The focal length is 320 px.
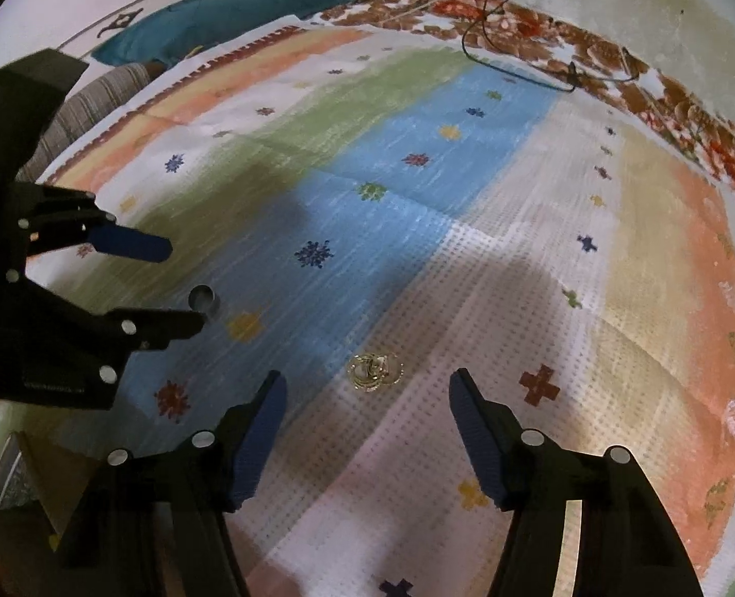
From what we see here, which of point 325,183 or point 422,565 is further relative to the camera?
point 325,183

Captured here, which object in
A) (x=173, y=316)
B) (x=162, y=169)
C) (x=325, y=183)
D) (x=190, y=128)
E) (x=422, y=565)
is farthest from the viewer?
(x=190, y=128)

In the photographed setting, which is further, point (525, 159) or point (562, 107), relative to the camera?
point (562, 107)

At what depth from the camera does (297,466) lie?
0.122m

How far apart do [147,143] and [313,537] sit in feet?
1.347

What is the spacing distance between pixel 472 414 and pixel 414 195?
15.2 cm

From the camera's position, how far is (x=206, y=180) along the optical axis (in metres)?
0.224

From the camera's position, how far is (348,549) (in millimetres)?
102

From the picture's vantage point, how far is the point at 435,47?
1.266 ft

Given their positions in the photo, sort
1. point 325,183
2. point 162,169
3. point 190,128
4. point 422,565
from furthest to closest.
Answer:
point 190,128 > point 162,169 > point 325,183 > point 422,565

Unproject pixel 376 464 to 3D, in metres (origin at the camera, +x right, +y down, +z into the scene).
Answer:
(0.004, 0.070, 0.121)

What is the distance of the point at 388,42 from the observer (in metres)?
0.399

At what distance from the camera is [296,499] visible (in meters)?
0.115

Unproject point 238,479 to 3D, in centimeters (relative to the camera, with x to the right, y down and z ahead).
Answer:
(-3.2, 4.4, 6.4)

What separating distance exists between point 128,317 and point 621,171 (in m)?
0.398

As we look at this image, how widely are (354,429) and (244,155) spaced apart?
232 millimetres

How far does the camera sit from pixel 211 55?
1.457ft

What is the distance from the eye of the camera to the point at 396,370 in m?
0.142

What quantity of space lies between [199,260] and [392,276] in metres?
0.123

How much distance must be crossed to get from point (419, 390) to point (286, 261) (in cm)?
10.3

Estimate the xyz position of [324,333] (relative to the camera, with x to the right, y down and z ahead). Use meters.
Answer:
(-0.021, 0.017, 0.155)

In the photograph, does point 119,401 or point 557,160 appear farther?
point 557,160

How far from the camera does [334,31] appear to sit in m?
0.462
